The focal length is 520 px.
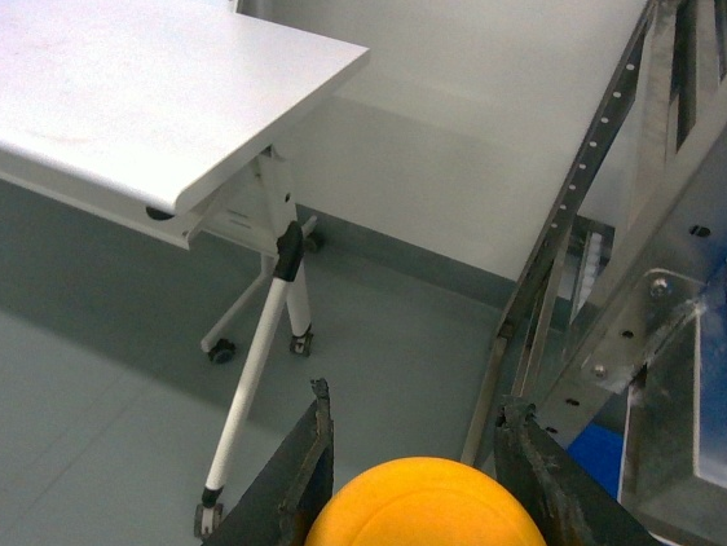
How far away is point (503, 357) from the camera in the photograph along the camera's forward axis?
1242 mm

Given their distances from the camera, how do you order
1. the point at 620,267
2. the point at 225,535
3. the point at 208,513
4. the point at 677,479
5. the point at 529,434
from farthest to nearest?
1. the point at 208,513
2. the point at 620,267
3. the point at 677,479
4. the point at 529,434
5. the point at 225,535

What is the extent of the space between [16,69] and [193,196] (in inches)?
12.91

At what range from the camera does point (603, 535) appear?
65mm

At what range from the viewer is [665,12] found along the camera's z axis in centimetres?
75.5

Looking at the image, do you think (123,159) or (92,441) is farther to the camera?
(92,441)

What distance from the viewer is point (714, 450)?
0.945 feet

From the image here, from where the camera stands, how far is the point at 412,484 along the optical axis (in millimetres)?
72

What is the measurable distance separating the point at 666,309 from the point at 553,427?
17.7 centimetres

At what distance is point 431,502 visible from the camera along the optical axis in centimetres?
7.0

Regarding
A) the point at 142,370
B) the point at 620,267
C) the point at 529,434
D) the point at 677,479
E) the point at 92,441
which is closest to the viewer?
the point at 529,434

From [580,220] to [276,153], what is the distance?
0.750 m

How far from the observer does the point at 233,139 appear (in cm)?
58.2

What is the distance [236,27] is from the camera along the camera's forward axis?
32.05 inches

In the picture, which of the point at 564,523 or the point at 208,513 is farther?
the point at 208,513

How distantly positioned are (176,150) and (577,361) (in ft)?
1.461

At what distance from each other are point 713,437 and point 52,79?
0.747m

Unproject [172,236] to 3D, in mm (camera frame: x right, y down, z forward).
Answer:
(-260, -50, 710)

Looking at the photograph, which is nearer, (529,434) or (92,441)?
(529,434)

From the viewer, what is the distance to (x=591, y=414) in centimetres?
46.3

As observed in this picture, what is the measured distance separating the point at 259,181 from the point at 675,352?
62.5cm

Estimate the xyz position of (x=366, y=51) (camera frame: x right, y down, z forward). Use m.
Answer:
(0.005, -0.340, 0.809)

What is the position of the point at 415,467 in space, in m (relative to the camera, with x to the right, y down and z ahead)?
(0.008, 0.029, 0.075)
